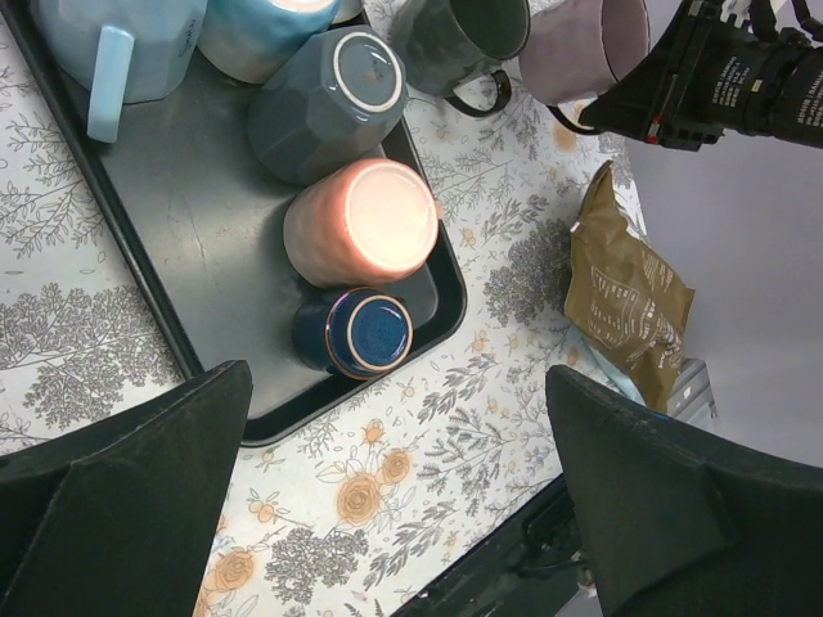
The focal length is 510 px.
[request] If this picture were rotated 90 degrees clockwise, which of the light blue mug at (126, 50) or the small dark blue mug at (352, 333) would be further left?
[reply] The small dark blue mug.
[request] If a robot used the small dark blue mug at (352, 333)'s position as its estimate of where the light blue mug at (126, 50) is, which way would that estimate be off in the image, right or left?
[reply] Right.
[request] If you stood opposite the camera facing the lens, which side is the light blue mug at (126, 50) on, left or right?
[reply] Right.
